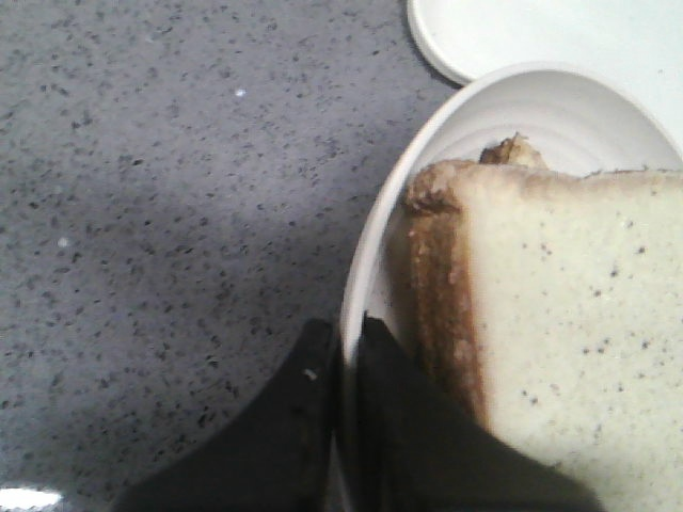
I'd like the distance from the camera to the surface at (x=212, y=131). A rough figure will do.
8 in
The surface at (x=470, y=372) or the surface at (x=67, y=297), which one's closer?
the surface at (x=470, y=372)
In the actual world, the surface at (x=470, y=372) is how far from the surface at (x=136, y=72)? A rough figure will do.
6 in
Tell me the distance from the viewpoint to the surface at (x=583, y=161). A rough figure will do.
7 in
I want to know how far the surface at (x=136, y=72) is from the camera. A rough figure will do.
7 in
